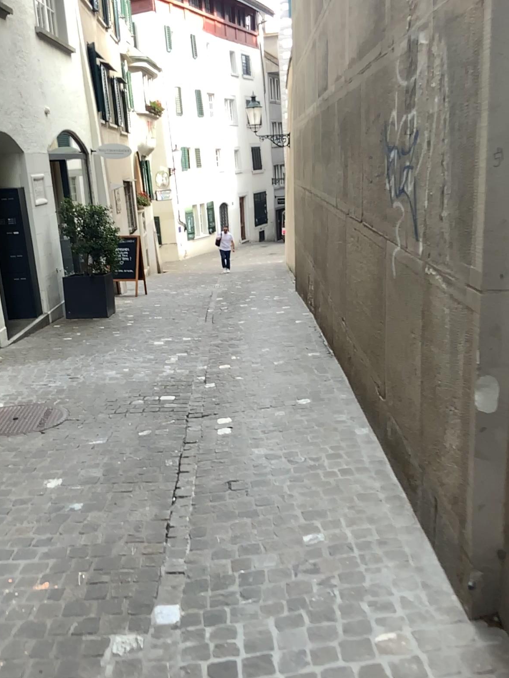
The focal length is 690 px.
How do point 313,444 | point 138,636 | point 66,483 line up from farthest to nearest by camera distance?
point 313,444 > point 66,483 > point 138,636

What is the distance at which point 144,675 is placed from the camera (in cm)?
222

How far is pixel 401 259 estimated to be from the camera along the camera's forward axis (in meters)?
3.16

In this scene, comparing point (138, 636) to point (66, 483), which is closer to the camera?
point (138, 636)

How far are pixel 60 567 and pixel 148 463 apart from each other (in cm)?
112

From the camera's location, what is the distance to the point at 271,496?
344 cm

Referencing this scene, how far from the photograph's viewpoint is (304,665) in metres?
2.19

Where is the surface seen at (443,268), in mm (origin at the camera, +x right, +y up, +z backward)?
(662, 245, -2415)

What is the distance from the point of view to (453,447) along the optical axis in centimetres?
231

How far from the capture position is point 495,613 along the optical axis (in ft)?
7.23

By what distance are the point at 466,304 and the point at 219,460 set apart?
208 cm

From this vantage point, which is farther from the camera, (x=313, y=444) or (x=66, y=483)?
(x=313, y=444)

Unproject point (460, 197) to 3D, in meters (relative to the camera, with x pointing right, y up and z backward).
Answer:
(0.66, 0.45, -2.22)

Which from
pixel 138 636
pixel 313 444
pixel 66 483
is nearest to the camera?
pixel 138 636

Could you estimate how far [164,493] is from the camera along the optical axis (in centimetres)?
356

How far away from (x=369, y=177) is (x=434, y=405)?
173 cm

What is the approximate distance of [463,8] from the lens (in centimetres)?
207

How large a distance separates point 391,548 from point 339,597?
0.40 meters

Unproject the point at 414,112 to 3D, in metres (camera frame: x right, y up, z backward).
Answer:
(0.64, 0.91, -2.77)

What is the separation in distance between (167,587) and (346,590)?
700 millimetres

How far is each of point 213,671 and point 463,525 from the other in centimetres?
94

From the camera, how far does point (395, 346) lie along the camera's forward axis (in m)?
3.36
